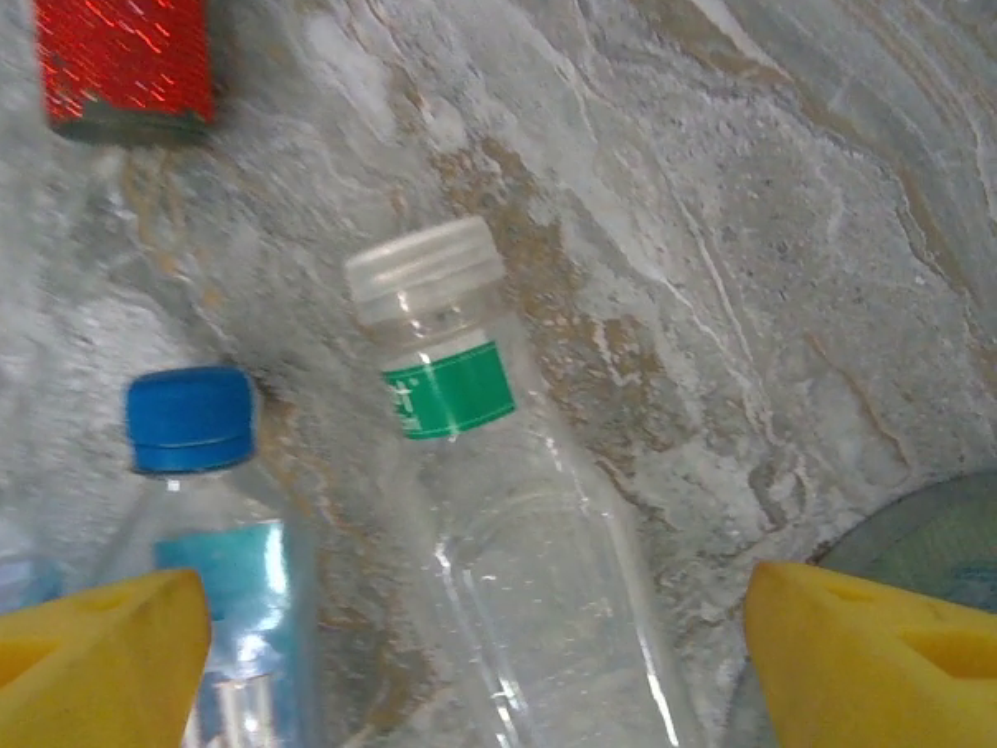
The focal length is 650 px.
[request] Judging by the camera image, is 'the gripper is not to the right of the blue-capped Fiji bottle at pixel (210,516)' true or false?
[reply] false
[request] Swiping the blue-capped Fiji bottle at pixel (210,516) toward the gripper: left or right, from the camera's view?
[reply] right
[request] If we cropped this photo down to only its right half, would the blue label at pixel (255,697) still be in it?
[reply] no
